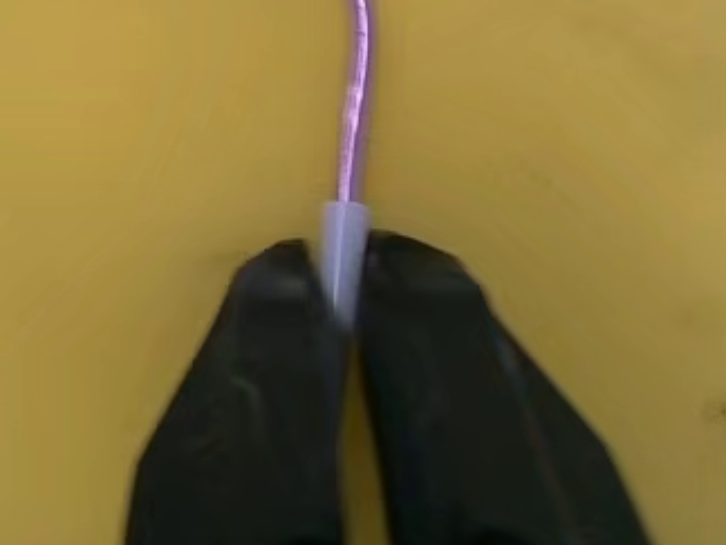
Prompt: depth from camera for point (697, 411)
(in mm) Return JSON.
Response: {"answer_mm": 106}

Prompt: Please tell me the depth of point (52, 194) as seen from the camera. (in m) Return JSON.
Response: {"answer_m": 0.099}

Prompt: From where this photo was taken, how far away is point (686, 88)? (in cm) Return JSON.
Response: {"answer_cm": 11.3}

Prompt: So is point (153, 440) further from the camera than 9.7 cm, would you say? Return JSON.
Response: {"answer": false}

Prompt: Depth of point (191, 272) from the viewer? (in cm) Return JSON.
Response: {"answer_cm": 10.0}

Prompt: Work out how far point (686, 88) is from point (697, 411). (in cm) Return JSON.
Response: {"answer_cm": 3.9}

